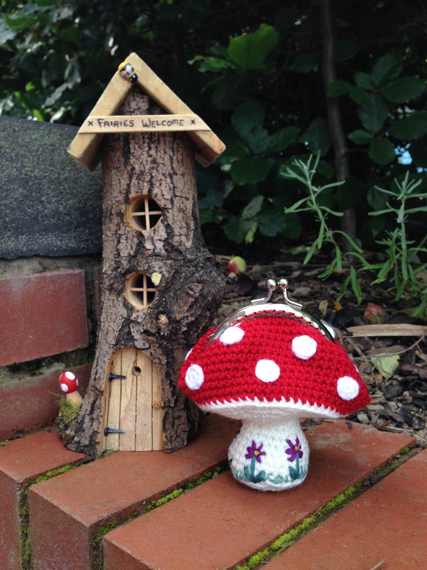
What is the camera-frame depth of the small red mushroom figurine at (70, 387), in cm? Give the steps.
Edge pixels: (66, 371), (74, 405)
Real size parallel to the image plane: about 2.7 cm
Size in the image = sqrt((74 - 66)^2 + (405 - 371)^2) = 35 px
Focal length: about 570 px
Depth = focal length * real size / size in the image = 570 * 2.7 / 35 = 44.0 cm
